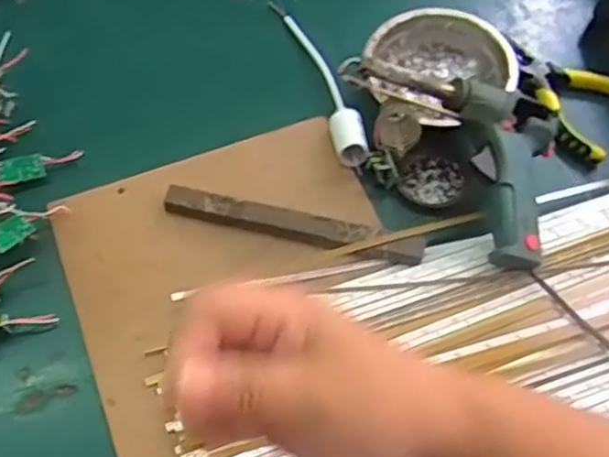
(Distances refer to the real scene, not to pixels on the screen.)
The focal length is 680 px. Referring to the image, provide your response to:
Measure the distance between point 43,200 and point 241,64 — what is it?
0.767 feet

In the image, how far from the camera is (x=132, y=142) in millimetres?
646

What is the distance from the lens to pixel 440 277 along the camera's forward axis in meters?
0.56

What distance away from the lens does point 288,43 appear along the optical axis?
683mm

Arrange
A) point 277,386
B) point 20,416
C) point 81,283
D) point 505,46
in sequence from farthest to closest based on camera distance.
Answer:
point 505,46
point 81,283
point 20,416
point 277,386

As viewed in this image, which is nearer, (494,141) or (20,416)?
(20,416)

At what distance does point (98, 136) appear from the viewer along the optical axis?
0.64 metres

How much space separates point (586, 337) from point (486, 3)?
1.185 feet

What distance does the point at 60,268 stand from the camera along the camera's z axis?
55.4cm

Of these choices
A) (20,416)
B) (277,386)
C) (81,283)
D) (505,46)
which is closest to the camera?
(277,386)

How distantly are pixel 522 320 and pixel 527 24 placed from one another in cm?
31.9

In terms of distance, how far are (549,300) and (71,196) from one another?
1.316 ft

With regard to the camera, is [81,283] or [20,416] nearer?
[20,416]

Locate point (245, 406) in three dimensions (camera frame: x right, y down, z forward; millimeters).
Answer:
(-22, 64, 241)

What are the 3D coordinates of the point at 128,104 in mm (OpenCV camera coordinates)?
(-174, -118, 657)

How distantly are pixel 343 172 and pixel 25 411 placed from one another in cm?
33.1

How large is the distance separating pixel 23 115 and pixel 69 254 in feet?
0.53

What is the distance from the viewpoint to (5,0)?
0.69 m

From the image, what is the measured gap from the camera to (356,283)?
56.6 centimetres

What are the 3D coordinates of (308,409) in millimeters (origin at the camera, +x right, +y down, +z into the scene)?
(0, 66, 244)

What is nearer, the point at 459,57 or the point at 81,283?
the point at 81,283

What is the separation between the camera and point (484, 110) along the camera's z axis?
0.56 meters

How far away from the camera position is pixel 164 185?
0.59 metres
